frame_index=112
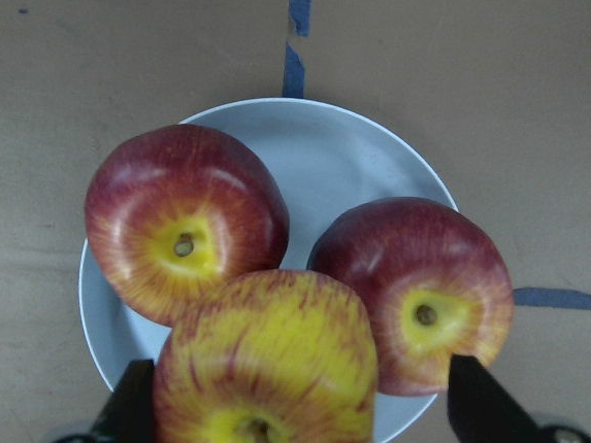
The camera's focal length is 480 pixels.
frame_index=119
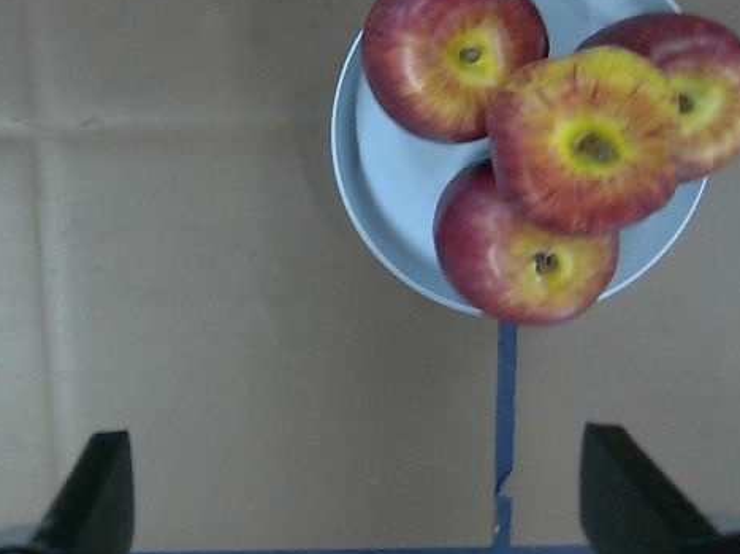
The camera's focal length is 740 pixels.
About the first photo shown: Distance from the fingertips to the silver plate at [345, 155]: 10cm.
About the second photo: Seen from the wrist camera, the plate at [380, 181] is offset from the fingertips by 3cm to the right.
